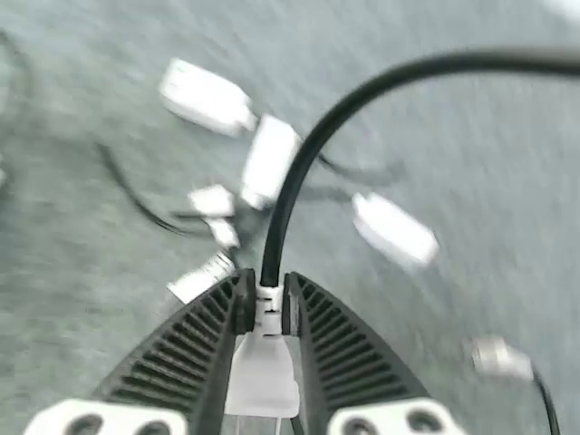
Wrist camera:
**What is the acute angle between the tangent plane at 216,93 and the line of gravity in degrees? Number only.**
88

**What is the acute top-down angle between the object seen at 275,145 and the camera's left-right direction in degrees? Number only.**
73

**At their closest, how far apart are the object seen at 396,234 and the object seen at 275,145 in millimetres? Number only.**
51

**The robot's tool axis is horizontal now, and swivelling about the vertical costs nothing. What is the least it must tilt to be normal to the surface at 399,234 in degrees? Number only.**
81

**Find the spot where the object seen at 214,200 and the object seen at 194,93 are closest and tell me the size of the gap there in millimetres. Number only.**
36

